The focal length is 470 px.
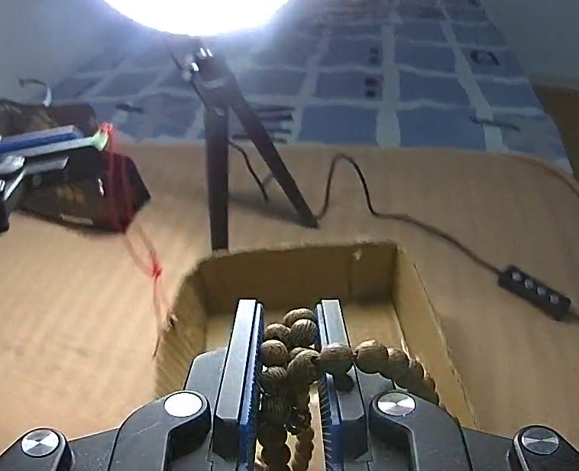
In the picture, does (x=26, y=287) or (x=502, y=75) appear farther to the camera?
(x=502, y=75)

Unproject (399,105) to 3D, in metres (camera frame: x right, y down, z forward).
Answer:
(0.173, -0.200, 0.699)

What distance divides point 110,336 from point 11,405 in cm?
11.0

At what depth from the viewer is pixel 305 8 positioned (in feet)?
3.397

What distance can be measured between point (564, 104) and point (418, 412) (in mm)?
1650

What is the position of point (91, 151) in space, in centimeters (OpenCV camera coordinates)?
(-9.2, -3.8, 20.3)

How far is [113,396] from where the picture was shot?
33.3cm

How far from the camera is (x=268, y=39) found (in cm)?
99.9

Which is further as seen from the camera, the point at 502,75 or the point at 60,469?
the point at 502,75

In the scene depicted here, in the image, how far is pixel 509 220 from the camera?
0.456 meters

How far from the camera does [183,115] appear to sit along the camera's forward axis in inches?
28.19

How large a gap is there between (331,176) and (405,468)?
1.596 feet

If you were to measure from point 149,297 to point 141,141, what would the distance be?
328 mm

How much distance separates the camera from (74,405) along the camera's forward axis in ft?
1.071

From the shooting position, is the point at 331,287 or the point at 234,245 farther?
the point at 234,245

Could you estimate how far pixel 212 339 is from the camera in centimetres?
36.5

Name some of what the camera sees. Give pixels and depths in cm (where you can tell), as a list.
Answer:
- box (419, 296): 32.1 cm
- brown wooden bead necklace (289, 372)

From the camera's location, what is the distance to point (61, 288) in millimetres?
426
